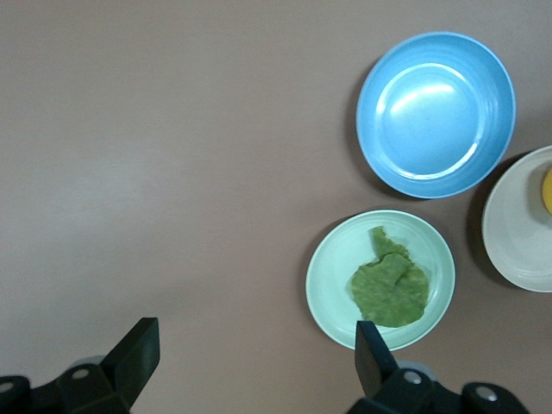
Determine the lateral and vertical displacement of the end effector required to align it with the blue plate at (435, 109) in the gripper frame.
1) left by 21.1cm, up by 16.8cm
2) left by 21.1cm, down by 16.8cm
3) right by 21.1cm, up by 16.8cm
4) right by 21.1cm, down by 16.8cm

3

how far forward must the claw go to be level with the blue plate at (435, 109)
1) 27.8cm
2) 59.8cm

1

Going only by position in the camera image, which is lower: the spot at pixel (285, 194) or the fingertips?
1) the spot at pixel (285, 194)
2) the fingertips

2

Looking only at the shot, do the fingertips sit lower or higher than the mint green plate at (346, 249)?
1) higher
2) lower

2

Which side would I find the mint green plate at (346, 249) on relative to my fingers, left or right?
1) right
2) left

1

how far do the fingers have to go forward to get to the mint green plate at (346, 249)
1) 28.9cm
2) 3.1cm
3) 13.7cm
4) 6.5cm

1

